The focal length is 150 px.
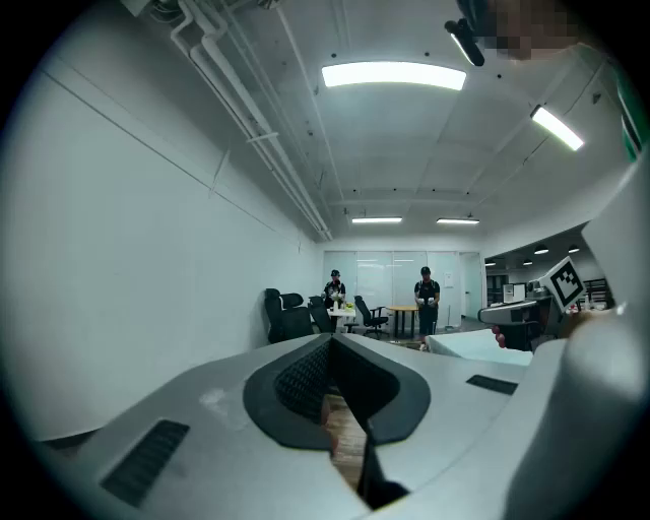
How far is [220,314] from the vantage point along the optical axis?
1432 mm

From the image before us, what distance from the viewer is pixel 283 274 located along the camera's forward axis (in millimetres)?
2833

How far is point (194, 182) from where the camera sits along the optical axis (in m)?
1.079

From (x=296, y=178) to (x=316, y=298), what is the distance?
1.760 m

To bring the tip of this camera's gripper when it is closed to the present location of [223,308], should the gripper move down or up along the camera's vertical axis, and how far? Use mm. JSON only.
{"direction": "down", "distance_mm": 482}

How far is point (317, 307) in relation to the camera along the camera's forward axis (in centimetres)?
216.9

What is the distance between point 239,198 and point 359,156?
2.251 meters

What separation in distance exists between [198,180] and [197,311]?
1.243m

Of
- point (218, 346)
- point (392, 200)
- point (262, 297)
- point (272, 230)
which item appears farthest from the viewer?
point (392, 200)

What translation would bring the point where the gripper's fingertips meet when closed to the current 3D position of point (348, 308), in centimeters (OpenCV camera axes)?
(39.3, 81.3, 255.8)

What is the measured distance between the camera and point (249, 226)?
1.915m

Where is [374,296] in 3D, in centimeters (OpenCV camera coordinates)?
(135.1, 102.4, 418.6)

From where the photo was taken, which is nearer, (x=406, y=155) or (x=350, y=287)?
(x=406, y=155)

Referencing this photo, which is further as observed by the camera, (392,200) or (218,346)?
(392,200)

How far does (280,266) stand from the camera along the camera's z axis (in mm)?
2726

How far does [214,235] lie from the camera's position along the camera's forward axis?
138.4cm

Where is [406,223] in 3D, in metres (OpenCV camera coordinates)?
(2.448, -1.099, 4.327)

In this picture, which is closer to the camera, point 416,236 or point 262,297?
point 262,297

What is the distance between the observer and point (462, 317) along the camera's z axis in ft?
12.106

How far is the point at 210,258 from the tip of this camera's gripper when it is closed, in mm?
1708

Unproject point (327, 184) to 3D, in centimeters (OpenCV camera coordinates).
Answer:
(2.8, -184.4, 352.9)

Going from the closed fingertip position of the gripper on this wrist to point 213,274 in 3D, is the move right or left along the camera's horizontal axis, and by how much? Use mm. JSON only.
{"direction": "left", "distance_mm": 1166}

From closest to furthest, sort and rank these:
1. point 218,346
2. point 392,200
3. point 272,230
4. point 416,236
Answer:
point 218,346
point 272,230
point 392,200
point 416,236

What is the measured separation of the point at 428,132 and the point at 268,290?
3.590 meters

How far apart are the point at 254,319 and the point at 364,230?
12.461ft

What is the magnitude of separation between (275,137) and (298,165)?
1.591 m

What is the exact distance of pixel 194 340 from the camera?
1.075 meters
